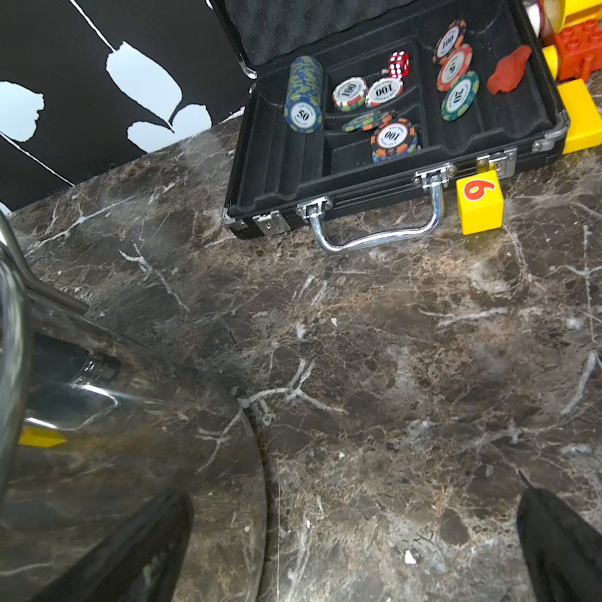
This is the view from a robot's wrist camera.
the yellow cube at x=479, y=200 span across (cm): 3.0
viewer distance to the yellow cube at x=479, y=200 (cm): 23.1
